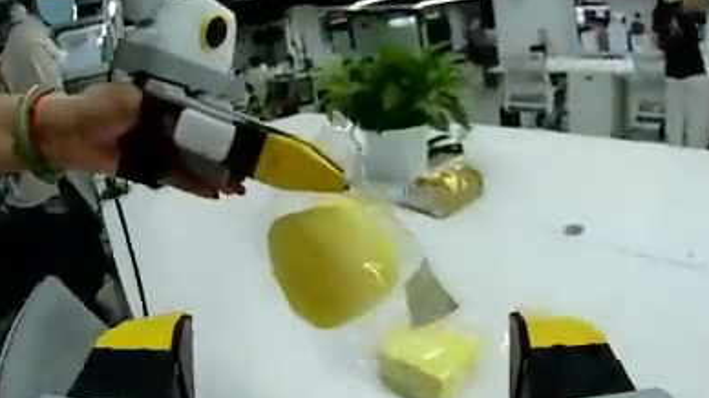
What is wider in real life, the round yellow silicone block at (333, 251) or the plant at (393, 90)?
The plant.

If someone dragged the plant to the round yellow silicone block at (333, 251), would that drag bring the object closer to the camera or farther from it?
Closer.

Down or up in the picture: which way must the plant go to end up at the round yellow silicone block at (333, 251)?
Down.

